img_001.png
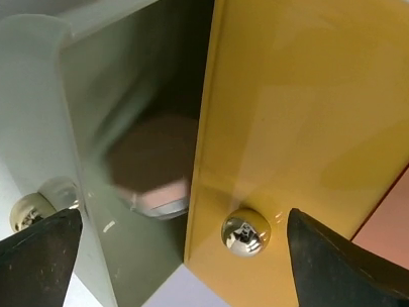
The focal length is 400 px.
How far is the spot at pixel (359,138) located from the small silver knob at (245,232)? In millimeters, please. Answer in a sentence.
The vector from the spot at pixel (359,138) to the small silver knob at (245,232) has a length of 74 mm.
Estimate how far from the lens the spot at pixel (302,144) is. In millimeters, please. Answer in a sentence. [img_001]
The image puts the spot at pixel (302,144) at a depth of 146 mm.
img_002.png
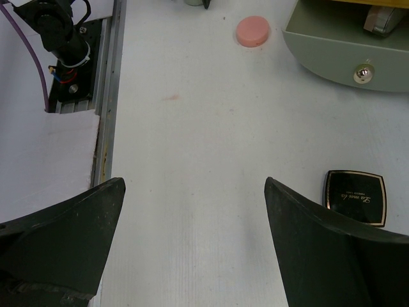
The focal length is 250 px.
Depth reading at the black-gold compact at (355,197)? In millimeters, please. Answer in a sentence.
The camera's distance to the black-gold compact at (355,197) comes out to 298 mm.
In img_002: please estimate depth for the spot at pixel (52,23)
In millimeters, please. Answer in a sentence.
Looking through the camera, the spot at pixel (52,23) is about 401 mm away.
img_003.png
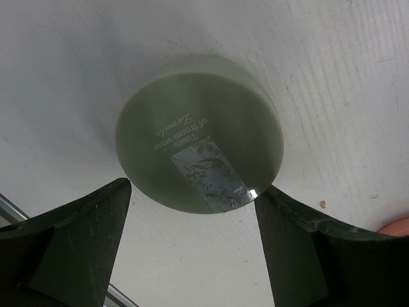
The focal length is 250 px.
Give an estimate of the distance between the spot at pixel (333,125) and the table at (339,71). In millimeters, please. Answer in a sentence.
The spot at pixel (333,125) and the table at (339,71) sit about 28 mm from each other.
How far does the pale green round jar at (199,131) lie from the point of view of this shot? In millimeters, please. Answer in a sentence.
The depth of the pale green round jar at (199,131) is 102 mm.
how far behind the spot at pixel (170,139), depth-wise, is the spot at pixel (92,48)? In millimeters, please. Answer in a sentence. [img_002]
Compared with the spot at pixel (170,139), the spot at pixel (92,48) is farther from the lens by 106 mm.
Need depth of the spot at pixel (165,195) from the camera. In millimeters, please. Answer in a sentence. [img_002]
The spot at pixel (165,195) sits 370 mm from the camera.
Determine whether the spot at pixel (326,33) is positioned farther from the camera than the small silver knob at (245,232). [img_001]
no
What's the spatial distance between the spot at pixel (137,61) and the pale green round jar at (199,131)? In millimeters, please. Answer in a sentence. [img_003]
The direct distance between the spot at pixel (137,61) and the pale green round jar at (199,131) works out to 50 mm.
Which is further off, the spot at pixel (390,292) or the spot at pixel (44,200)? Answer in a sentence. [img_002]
Of the spot at pixel (390,292) and the spot at pixel (44,200), the more distant from the viewpoint is the spot at pixel (44,200).
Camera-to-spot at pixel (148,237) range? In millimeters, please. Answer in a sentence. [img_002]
Looking through the camera, the spot at pixel (148,237) is about 354 mm away.
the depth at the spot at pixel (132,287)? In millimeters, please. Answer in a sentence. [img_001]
From the look of it, the spot at pixel (132,287) is 253 mm from the camera.
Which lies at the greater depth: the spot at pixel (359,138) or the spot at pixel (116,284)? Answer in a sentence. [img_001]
Given the spot at pixel (359,138) and the spot at pixel (116,284), the farther one from the lens is the spot at pixel (116,284).
